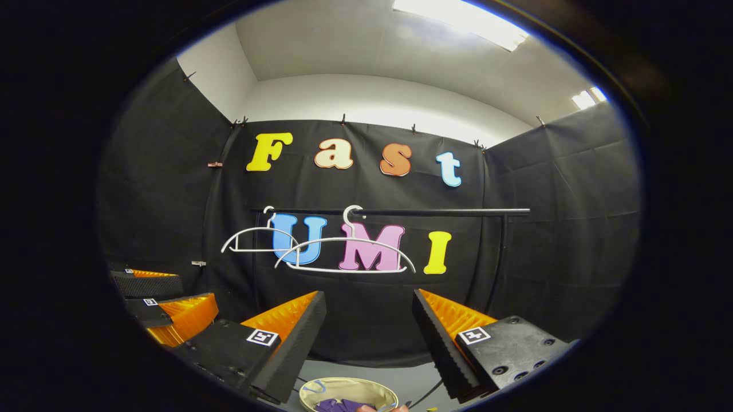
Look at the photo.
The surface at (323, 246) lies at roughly 37.4 inches from the camera.
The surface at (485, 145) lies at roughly 49.7 inches from the camera.
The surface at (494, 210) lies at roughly 12.5 inches from the camera.
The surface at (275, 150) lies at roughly 39.1 inches from the camera.
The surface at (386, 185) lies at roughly 42.1 inches from the camera.
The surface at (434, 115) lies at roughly 62.1 inches from the camera.
